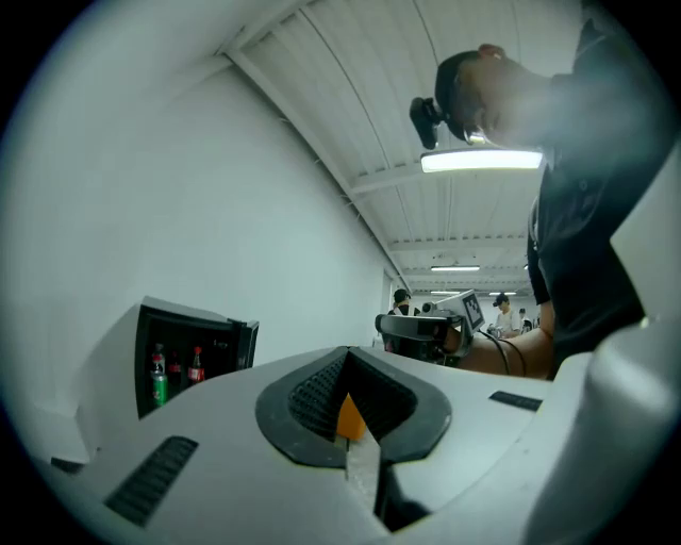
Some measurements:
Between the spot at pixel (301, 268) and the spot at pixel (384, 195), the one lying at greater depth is the spot at pixel (384, 195).
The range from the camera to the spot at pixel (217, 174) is 0.75 m.
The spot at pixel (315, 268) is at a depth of 1.59 m.
